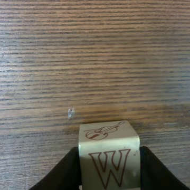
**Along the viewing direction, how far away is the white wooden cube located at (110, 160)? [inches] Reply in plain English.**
The depth is 3.2 inches.

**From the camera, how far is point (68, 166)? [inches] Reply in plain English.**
About 2.8 inches.

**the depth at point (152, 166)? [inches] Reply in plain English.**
2.7 inches or so.

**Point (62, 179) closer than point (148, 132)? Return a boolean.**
True

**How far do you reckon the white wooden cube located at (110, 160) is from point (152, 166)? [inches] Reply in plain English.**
It comes to 0.8 inches.

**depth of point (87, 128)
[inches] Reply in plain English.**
It's roughly 4.0 inches from the lens.

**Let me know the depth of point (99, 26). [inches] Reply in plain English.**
4.1 inches.

